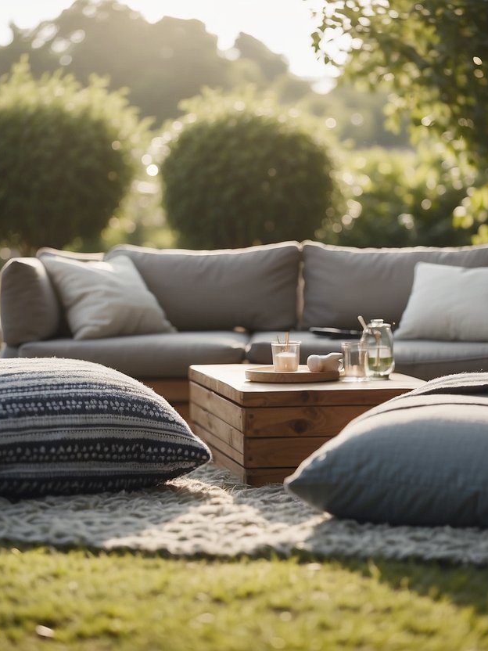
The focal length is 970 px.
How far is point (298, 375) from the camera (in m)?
3.170
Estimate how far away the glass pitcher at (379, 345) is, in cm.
332.4
